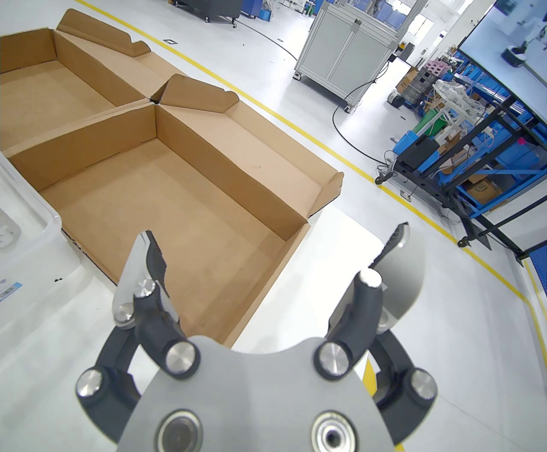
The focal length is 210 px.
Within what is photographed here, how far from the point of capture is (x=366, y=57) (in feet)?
6.573

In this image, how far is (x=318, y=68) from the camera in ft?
7.711

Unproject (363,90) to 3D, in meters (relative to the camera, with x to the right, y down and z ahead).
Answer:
(1.078, -1.419, 2.182)

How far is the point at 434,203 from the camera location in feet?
6.358

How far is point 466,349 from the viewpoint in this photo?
108.5 cm

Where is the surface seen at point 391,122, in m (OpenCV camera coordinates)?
(1.803, -1.382, 2.851)

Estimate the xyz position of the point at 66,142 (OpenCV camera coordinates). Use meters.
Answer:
(-0.269, -0.102, 0.258)

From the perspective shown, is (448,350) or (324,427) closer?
(324,427)

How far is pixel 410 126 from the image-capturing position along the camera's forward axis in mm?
3099

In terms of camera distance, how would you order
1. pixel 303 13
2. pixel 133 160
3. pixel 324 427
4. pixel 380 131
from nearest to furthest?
1. pixel 324 427
2. pixel 133 160
3. pixel 380 131
4. pixel 303 13

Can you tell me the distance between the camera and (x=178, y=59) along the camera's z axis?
1.843m

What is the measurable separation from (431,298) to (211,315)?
1510 mm

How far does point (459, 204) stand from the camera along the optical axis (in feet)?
5.791

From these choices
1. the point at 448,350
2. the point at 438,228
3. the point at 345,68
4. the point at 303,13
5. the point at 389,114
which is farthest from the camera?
the point at 303,13

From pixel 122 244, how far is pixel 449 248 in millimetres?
2175

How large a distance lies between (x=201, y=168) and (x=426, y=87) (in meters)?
4.471

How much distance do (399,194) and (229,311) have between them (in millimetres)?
1983

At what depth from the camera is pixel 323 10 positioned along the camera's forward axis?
2.100 m

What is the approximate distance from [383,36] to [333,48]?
533 millimetres

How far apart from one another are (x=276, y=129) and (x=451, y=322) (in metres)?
1.550

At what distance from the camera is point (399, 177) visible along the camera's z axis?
1.972 meters

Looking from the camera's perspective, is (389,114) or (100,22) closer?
(100,22)
